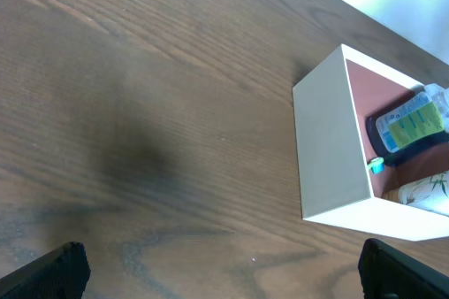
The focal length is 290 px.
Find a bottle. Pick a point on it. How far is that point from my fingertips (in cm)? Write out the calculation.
Where the fingertips would meet: pixel (214, 254), depth: about 9.5 cm
Bottle: pixel (423, 123), depth: about 35.9 cm
Forward = object depth - fingertip depth = 35.9 - 9.5 = 26.4 cm
Right of the fingertips: about 26.2 cm
Down from the fingertips: about -7.1 cm
Distance = sqrt(forward^2 + right^2 + down^2) = sqrt(26.4^2 + 26.2^2 + (-7.1)^2) = 37.9 cm
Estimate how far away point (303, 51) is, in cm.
45.6
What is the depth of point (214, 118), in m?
0.325
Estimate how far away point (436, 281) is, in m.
0.065
